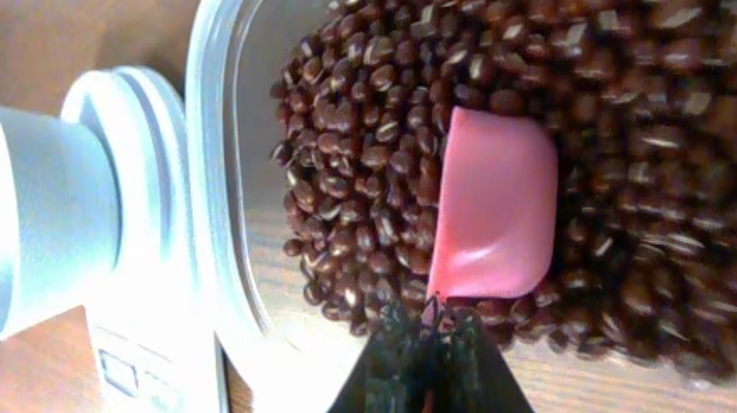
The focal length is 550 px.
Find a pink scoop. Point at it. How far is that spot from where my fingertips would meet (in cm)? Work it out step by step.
Where the fingertips would meet: pixel (440, 335), depth ≈ 9.5 cm
Pink scoop: pixel (501, 174), depth ≈ 10.8 cm
Forward = object depth − fingertip depth = 10.8 − 9.5 = 1.3 cm
Right of the fingertips ≈ 1.2 cm
Down from the fingertips ≈ -2.7 cm
Total distance = √(forward² + right² + down²) = √(1.3² + 1.2² + (-2.7)²) = 3.2 cm
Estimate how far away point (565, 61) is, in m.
0.110
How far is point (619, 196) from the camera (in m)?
0.106
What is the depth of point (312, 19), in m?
0.154
